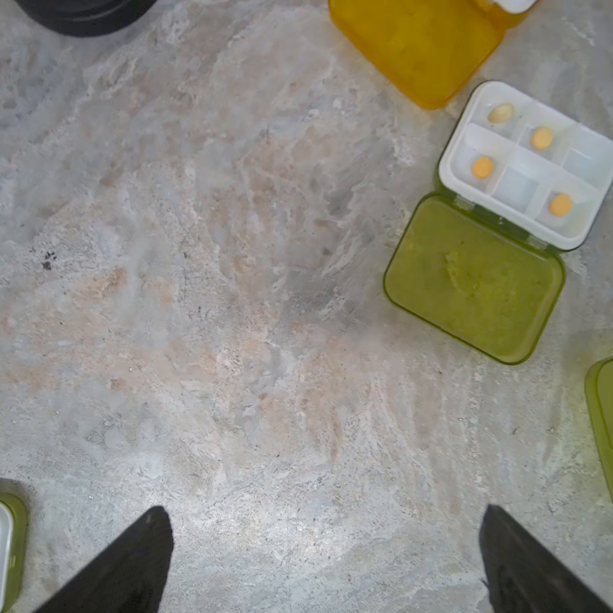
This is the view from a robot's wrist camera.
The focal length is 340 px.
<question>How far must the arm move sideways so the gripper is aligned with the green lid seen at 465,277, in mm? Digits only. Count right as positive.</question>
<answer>91</answer>
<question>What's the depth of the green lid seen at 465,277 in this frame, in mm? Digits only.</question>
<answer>218</answer>
